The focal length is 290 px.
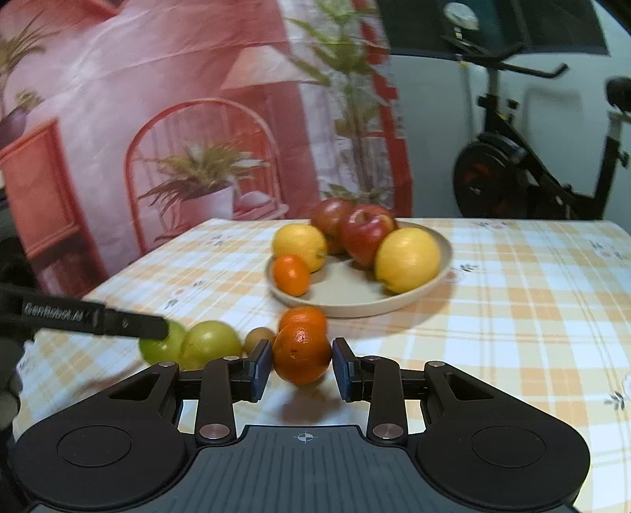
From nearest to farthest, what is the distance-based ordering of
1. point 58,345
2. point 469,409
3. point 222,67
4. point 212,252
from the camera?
point 469,409 < point 58,345 < point 212,252 < point 222,67

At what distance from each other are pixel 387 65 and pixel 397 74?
18.24 inches

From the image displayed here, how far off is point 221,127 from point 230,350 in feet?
2.140

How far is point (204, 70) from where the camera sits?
1.896 feet

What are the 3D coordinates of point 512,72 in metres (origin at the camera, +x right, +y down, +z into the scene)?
(1.004, -0.972, 0.866)

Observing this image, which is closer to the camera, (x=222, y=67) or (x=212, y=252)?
(x=212, y=252)

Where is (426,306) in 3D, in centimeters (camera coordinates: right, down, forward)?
(10.6, 2.6, 23.6)

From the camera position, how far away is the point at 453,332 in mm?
199

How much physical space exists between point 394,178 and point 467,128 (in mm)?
817

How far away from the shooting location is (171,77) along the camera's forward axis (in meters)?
0.550

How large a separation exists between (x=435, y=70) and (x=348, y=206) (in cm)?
143.2

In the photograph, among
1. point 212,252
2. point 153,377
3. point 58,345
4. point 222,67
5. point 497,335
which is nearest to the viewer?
point 153,377

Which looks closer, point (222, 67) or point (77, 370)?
point (77, 370)

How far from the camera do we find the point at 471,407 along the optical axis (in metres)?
0.060

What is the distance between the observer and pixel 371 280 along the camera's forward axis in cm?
28.4

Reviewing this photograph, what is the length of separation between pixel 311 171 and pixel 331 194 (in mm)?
100

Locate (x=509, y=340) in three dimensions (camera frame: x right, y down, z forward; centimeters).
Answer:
(15.2, 4.7, 17.3)

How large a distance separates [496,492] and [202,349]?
0.184 m

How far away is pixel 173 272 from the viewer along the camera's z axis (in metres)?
0.428

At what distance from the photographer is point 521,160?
33.37 inches

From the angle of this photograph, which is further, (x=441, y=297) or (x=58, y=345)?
(x=58, y=345)

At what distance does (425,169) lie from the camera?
1358mm

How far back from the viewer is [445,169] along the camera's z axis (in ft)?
4.442
